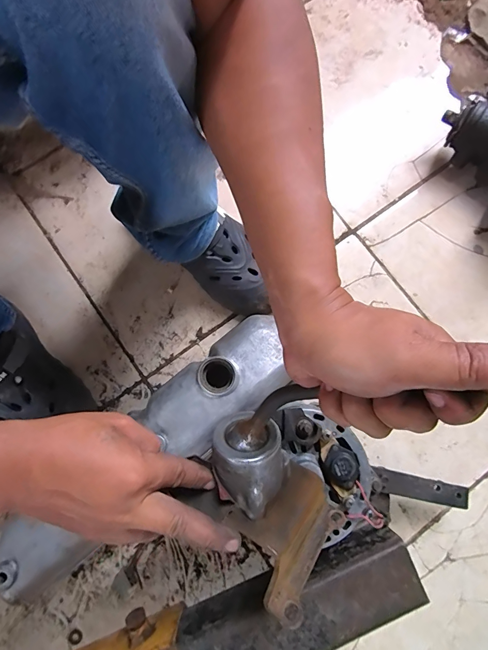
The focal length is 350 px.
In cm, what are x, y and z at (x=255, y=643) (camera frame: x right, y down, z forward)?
(1.1, 29.1, 32.2)

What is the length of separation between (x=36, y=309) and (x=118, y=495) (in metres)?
0.408

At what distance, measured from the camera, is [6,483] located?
8.48 inches

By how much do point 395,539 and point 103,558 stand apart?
0.379 m

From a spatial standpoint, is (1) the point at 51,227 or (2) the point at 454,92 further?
(2) the point at 454,92

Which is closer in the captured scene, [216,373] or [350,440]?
[350,440]

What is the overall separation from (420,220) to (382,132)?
0.170m

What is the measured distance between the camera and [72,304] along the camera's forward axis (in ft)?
1.776

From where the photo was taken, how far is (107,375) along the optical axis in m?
0.523

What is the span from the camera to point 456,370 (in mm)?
170

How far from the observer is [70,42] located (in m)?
0.165

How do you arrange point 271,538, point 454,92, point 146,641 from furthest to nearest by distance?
point 454,92, point 146,641, point 271,538

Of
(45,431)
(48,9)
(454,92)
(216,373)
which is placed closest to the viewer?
(48,9)

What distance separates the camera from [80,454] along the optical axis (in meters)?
0.228

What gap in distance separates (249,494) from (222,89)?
287 mm

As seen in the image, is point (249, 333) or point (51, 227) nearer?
point (249, 333)

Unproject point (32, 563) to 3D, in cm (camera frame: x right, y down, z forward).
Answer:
(-24.2, 27.2, 40.3)

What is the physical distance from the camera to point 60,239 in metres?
0.556

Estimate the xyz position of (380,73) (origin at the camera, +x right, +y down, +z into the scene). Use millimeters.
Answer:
(238, -437, 615)

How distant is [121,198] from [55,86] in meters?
0.224

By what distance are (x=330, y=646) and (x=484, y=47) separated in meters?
0.886

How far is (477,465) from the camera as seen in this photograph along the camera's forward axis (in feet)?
1.629

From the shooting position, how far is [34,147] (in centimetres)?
56.4
